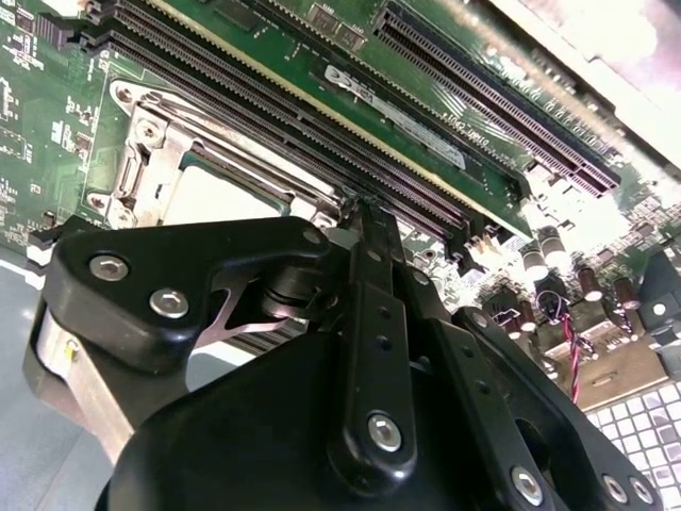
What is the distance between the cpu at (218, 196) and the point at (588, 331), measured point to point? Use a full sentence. The cpu at (218, 196) and the point at (588, 331) are 6.2 inches apart.
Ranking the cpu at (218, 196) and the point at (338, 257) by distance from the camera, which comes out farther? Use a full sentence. In terms of distance to the camera, between the cpu at (218, 196) and the point at (338, 257) the larger belongs to the cpu at (218, 196).
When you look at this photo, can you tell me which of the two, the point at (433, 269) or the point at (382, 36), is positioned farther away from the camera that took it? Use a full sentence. Checking the point at (433, 269) against the point at (382, 36), the farther from the camera turns out to be the point at (433, 269).
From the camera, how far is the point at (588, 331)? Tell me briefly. The scene depth at the point at (588, 331) is 6.7 inches.
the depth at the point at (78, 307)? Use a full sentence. The distance between the lens and the point at (78, 307) is 2.8 inches.
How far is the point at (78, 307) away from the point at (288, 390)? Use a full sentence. A string stretched from the point at (78, 307) to the point at (288, 390) would measure 1.5 inches.
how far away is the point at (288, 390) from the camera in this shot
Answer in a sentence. The distance from the camera to the point at (288, 390) comes out to 2.8 inches.
